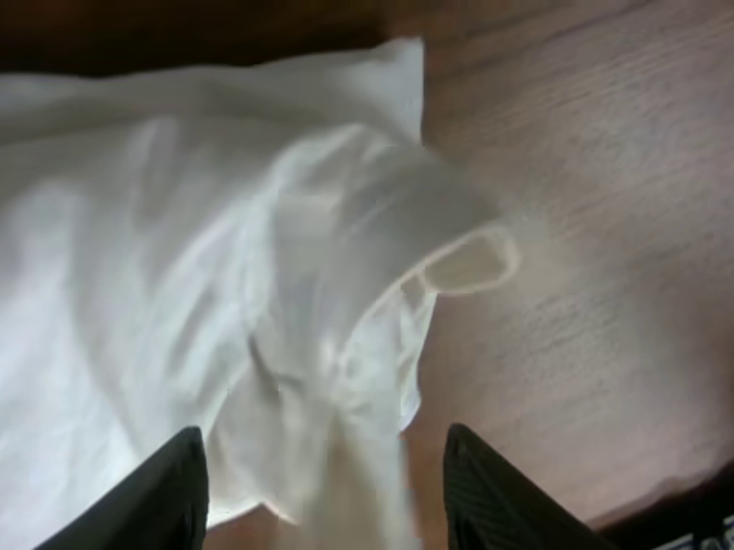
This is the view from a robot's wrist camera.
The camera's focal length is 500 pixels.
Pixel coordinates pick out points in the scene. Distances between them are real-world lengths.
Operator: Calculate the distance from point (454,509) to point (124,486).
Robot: 5.5 cm
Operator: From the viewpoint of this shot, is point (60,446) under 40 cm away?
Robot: yes
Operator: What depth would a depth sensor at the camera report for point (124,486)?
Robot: 6.7 cm
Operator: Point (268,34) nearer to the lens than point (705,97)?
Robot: yes
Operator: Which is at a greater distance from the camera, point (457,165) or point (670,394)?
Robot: point (670,394)
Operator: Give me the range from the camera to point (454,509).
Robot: 8.8 cm
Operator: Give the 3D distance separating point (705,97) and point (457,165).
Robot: 10.2 cm
